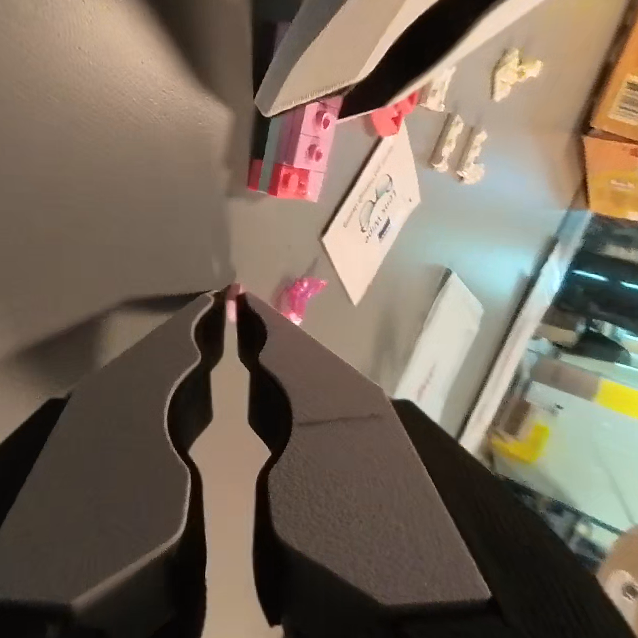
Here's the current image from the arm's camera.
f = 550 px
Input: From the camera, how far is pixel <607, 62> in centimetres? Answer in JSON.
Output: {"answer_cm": 48.4}
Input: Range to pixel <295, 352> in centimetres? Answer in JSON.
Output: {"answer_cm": 10.9}
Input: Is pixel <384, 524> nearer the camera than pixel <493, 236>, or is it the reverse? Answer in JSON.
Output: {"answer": "pixel <384, 524>"}
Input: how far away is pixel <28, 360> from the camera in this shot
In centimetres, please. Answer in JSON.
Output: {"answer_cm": 10.5}
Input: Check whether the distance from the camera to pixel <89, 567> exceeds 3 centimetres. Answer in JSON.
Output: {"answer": true}
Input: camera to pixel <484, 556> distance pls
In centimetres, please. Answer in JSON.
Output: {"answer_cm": 7.3}
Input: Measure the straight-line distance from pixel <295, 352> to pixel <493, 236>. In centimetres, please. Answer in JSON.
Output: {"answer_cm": 30.7}
